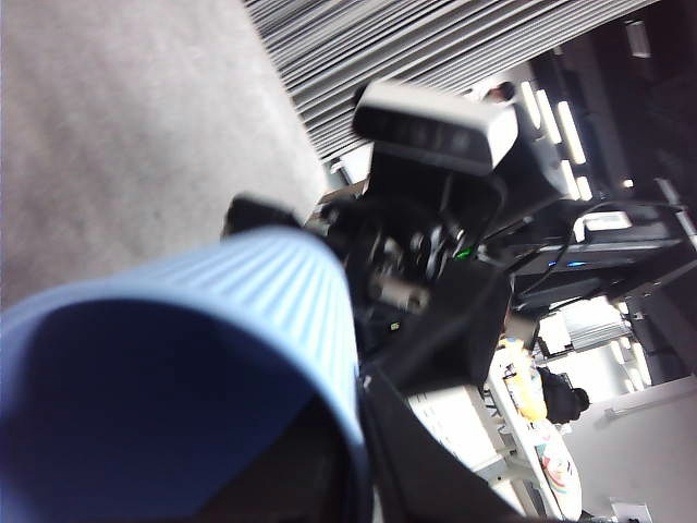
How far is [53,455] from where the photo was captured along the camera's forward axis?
128 millimetres

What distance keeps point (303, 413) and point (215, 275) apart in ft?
0.12

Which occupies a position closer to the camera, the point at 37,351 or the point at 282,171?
the point at 37,351

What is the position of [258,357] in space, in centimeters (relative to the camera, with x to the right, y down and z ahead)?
(-4.0, 3.9, 20.1)

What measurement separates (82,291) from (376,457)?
0.215 ft

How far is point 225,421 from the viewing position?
17.7 centimetres

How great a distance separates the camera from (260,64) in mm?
807

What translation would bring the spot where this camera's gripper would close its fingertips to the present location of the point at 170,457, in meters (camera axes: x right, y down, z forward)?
(-0.059, 0.031, 0.033)

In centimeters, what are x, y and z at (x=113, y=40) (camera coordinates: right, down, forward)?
(-21.8, -19.8, 44.5)

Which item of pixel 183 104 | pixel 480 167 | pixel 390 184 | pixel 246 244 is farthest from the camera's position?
pixel 183 104

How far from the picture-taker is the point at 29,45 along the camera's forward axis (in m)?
0.35

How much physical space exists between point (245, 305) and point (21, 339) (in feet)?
0.19

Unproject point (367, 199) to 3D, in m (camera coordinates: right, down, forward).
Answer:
(0.005, -0.031, 0.244)

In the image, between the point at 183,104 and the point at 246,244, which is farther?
the point at 183,104

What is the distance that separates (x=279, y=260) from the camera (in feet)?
0.47

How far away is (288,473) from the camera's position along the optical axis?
0.08 meters

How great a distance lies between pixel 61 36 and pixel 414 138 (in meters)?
0.32

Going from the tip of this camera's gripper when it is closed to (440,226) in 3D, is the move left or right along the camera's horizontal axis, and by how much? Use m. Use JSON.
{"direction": "right", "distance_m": 0.038}

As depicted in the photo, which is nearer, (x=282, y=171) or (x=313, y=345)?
(x=313, y=345)

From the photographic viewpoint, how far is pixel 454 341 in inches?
7.99

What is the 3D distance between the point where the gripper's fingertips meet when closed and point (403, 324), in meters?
0.09

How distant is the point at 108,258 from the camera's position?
13.44 inches

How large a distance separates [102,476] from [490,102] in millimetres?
197

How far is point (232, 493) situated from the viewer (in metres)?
0.07

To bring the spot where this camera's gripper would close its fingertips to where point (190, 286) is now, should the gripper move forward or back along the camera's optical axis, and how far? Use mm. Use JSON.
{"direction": "back", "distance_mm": 28}

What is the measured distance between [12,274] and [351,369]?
0.25 metres

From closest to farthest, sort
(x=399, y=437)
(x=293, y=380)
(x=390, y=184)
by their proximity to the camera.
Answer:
1. (x=399, y=437)
2. (x=293, y=380)
3. (x=390, y=184)
